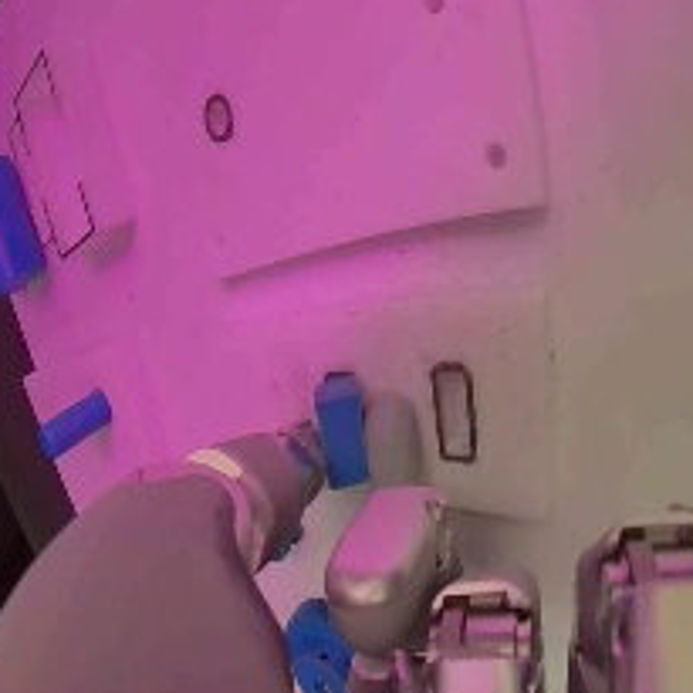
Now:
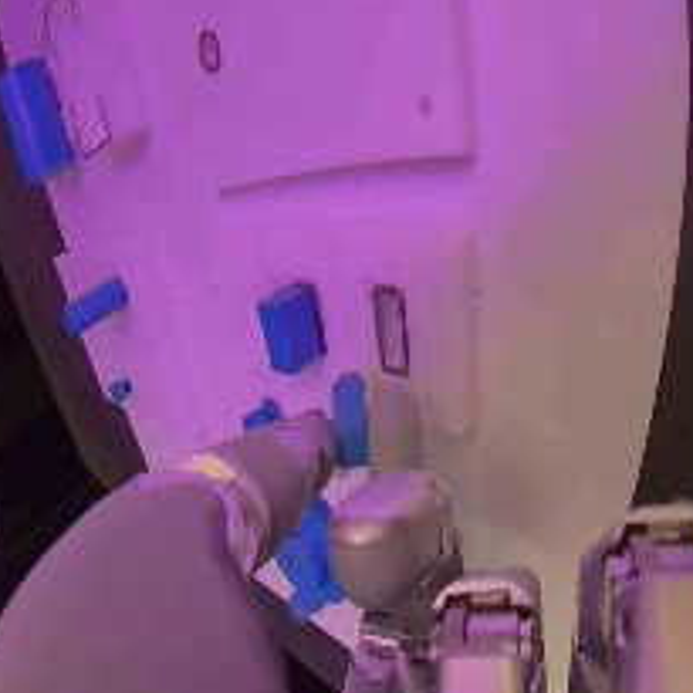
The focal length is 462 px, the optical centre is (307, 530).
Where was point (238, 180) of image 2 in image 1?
[255, 262]
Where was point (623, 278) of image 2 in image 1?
out of view
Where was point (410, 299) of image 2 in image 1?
[479, 374]
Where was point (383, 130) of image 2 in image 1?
[446, 184]
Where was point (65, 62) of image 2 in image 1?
[38, 152]
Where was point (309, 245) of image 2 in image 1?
[347, 327]
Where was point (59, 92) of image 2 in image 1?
[28, 190]
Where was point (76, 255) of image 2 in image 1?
[47, 373]
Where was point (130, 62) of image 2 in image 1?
[114, 144]
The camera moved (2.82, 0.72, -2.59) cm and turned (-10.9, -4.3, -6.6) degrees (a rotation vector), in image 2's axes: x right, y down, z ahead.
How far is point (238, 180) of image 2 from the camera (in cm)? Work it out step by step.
Match in image 1: (255, 262)
Lens distortion: too large to triangulate
Depth ~ 15.2 cm
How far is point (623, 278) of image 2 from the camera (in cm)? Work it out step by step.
Match in image 1: out of view, so can't triangulate
Depth ~ 9.1 cm
